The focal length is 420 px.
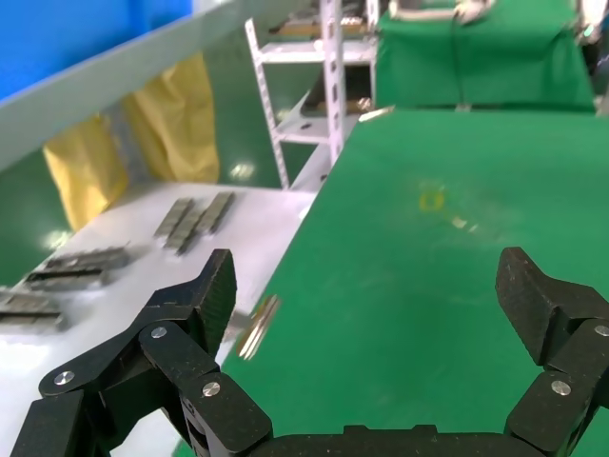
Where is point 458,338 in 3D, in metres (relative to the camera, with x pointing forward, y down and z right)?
(0.355, 0.097, 0.136)

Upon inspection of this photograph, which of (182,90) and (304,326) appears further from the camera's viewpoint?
(182,90)

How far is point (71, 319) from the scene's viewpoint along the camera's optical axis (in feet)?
1.726

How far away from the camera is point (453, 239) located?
17.45 inches

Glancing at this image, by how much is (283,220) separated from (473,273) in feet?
1.073

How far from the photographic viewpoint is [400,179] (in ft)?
1.760

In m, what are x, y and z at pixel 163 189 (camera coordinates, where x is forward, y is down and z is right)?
(0.748, -0.067, -0.246)

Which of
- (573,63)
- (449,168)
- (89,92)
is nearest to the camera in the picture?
(89,92)

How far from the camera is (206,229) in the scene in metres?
0.633

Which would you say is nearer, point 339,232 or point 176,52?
point 176,52

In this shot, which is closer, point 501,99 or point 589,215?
point 589,215

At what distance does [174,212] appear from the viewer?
67.3cm

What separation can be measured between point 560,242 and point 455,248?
0.365ft

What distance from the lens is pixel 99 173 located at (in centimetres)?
69.0

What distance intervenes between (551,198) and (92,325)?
571 mm

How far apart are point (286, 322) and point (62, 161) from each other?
48.8cm

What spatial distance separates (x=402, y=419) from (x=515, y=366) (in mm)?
105

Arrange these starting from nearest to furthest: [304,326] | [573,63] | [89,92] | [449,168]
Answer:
1. [89,92]
2. [304,326]
3. [449,168]
4. [573,63]

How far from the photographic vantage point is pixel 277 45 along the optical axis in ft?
4.288

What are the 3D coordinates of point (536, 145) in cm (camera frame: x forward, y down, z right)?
(55.5, -11.7, 32.4)

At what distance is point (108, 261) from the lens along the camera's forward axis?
22.83 inches

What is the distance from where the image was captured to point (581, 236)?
0.420 meters

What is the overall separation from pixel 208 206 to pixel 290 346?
37.7 centimetres
